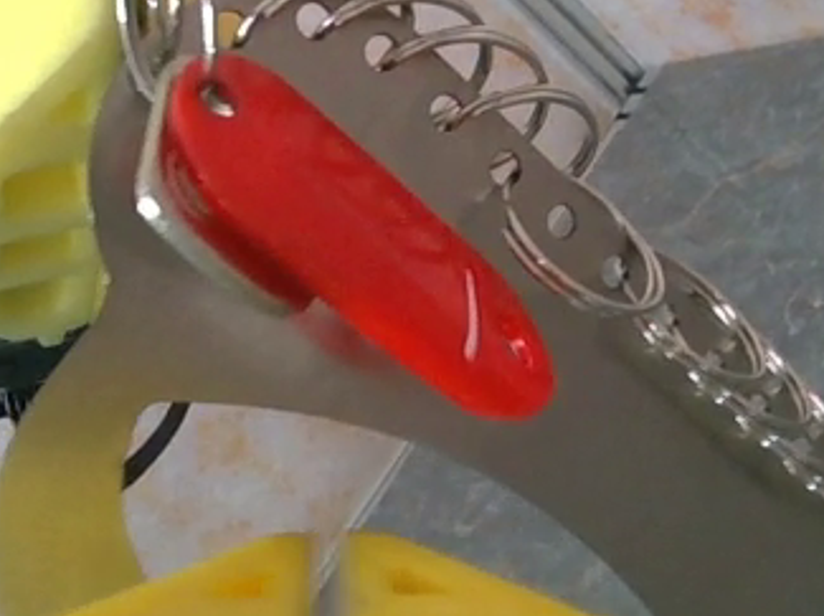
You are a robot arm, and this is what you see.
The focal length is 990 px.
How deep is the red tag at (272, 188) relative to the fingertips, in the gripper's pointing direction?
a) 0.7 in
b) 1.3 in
a) 0.7 in
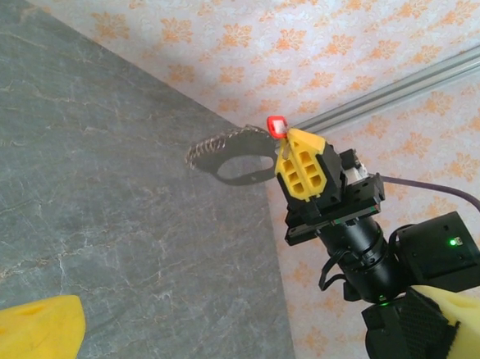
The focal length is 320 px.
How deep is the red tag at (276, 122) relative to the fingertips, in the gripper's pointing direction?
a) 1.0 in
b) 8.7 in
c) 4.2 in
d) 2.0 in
b) 8.7 in
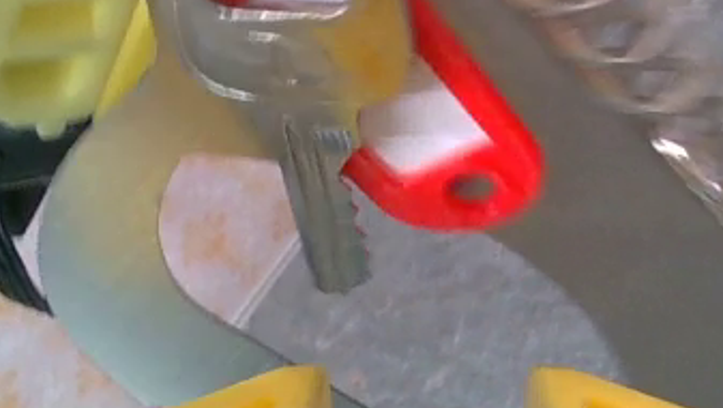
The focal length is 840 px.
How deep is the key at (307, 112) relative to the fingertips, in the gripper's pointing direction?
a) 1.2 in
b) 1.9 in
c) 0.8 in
c) 0.8 in
